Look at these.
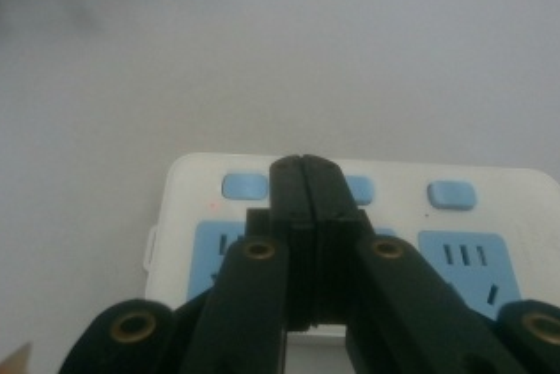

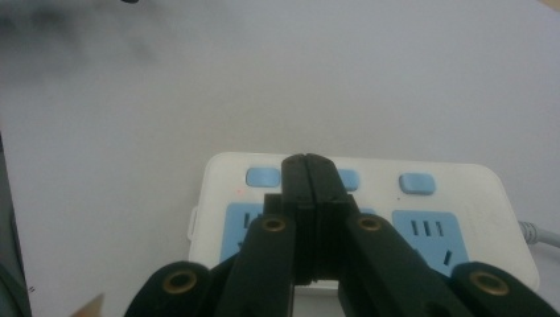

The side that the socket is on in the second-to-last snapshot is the right.
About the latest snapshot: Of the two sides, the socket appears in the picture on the right.
